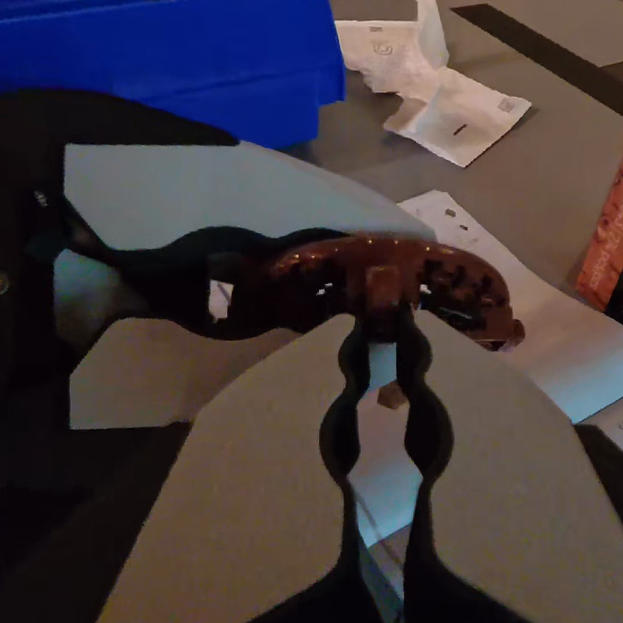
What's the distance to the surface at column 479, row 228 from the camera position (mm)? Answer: 383mm
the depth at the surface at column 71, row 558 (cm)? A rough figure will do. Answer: 8cm
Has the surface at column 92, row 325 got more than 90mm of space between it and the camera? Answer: Yes
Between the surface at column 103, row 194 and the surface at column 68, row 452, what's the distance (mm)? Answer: 61mm
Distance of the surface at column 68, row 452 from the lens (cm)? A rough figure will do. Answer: 15cm
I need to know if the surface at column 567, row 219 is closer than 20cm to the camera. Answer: No
